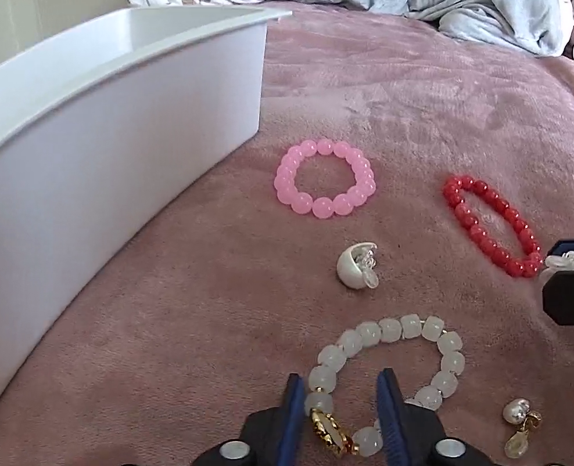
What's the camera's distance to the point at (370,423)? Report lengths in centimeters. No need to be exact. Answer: Close to 11 centimeters.
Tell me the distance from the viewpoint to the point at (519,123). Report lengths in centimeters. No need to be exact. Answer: Estimated at 29 centimeters.
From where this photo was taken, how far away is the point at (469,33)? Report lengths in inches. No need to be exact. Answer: 23 inches or so.
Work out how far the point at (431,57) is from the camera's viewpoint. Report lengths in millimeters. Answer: Roughly 445 millimeters from the viewpoint.
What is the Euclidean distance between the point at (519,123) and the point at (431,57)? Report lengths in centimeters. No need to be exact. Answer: Roughly 22 centimeters in a straight line.
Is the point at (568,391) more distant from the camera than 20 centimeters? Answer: Nope.
